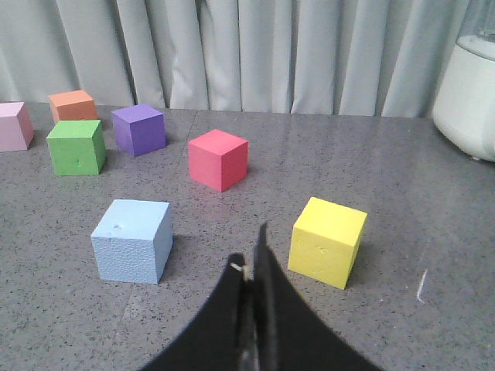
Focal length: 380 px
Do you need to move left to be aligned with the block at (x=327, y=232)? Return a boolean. false
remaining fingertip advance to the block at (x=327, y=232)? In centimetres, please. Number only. 23.3
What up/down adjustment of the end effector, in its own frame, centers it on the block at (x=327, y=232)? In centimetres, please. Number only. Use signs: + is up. -11.1
